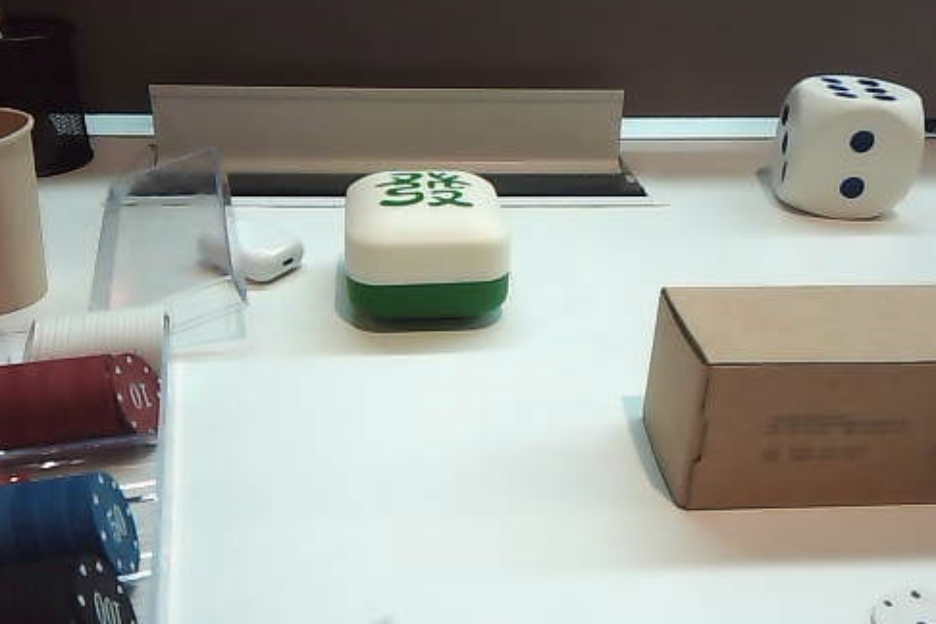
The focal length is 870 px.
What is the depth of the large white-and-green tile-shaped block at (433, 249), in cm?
44.0
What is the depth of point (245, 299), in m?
0.443
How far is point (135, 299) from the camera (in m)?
0.484
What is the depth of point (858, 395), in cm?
32.4
